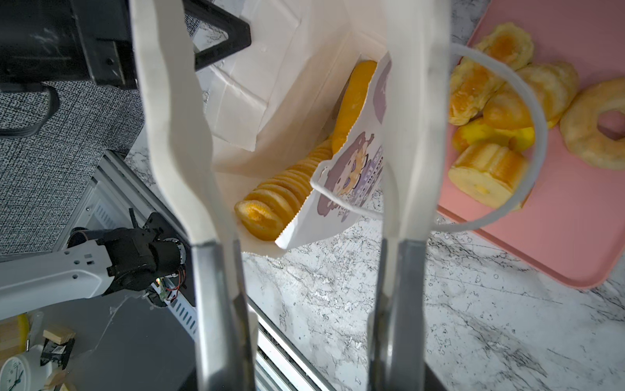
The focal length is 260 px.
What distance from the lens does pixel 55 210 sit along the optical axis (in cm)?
61.9

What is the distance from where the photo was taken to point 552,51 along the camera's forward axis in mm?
352

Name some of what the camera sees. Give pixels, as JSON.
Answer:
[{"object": "ring cake", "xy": [618, 122]}]

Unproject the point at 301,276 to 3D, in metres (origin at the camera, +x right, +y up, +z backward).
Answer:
(-0.020, -0.127, -0.452)

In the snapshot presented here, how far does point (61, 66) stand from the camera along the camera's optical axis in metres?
0.14

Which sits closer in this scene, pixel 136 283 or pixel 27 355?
pixel 136 283

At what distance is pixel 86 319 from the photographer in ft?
1.96

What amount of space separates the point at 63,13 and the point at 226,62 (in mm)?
94

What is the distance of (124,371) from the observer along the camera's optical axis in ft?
1.82

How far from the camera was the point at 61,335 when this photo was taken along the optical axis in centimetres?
59.2

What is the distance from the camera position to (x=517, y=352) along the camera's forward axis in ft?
1.15

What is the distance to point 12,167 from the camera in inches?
20.07

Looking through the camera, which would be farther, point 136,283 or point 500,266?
point 136,283

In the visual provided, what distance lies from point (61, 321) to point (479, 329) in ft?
2.80

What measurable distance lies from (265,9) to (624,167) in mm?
432

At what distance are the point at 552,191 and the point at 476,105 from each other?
145 mm

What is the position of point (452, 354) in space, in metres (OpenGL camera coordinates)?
(0.194, -0.206, -0.375)

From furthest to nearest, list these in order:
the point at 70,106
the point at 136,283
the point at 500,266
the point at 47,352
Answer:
the point at 47,352, the point at 70,106, the point at 136,283, the point at 500,266
